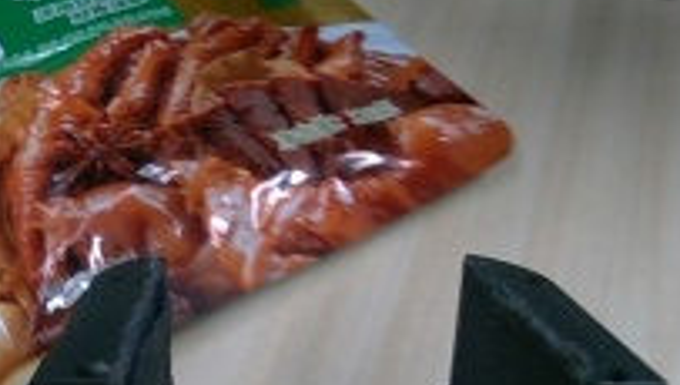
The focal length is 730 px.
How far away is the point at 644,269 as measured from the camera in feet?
0.675

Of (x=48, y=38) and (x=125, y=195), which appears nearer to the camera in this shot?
(x=125, y=195)

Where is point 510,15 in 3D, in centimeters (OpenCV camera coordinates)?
(5.9, -6.2, 27.2)

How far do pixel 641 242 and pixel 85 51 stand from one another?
172 millimetres

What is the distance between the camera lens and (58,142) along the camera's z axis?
0.198m

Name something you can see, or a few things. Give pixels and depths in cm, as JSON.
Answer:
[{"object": "packet", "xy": [162, 118], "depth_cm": 20.7}]

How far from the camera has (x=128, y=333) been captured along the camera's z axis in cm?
7.7

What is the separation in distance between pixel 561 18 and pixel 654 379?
8.66 inches

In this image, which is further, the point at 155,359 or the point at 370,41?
the point at 370,41

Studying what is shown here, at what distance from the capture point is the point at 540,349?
0.081m

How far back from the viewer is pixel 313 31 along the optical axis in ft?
0.818

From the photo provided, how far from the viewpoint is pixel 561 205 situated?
0.217 m

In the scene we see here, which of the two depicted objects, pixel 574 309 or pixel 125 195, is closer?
pixel 574 309

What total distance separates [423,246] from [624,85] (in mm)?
99

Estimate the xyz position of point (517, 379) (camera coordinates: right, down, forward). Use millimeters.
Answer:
(20, 22, 85)

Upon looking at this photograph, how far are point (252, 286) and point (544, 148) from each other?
0.104 m

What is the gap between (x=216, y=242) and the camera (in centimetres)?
18.6

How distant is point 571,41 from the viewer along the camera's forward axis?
0.266 meters
